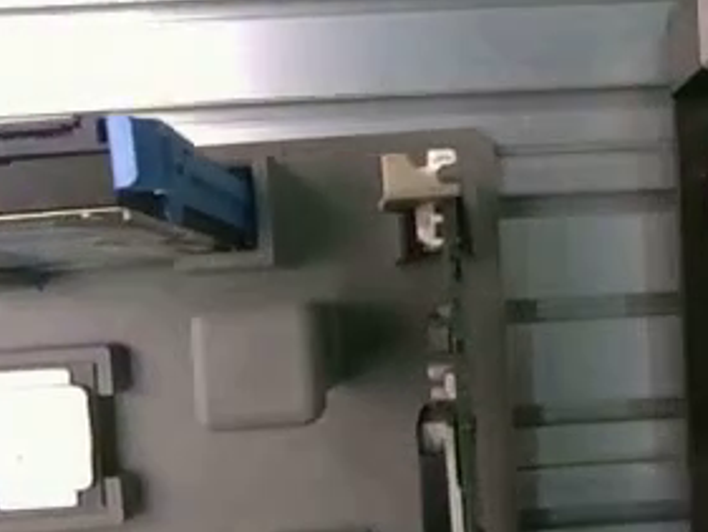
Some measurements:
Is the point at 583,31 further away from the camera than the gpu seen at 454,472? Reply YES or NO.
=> YES
